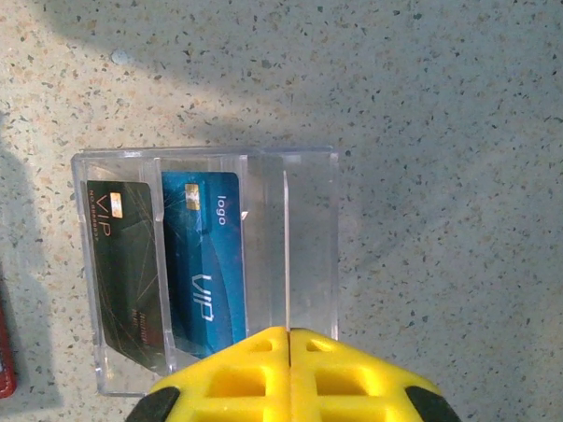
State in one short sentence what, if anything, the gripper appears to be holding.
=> The gripper's jaws are closed together and don't appear to be holding anything, though they may be touching the item below them.
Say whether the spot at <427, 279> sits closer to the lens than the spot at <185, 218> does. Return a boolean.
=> false
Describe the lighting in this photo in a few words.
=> Warm light at left, soft shadows elsewhere
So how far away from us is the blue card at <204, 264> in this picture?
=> 15 centimeters
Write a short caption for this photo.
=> Yellow gripper over VIP cards in a clear case
